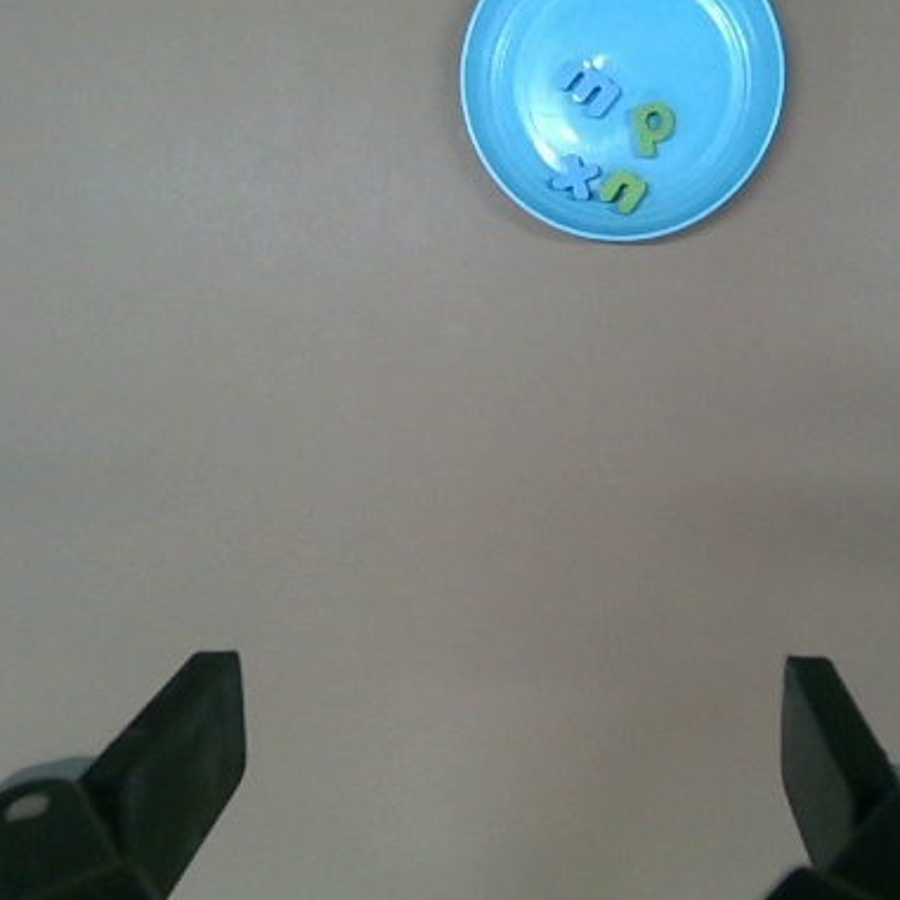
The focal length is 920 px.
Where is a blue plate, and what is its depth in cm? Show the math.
Position in the image: (622, 50)
Edge pixels: (461, 75), (783, 75)
Apparent size = 783 - 461 = 322 px
Actual size: about 19.8 cm
Depth = focal length * actual size / apparent size = 920 * 19.8 / 322 = 56.6 cm
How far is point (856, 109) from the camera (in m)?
0.58
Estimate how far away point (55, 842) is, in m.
0.10
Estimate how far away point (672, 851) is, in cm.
63.3
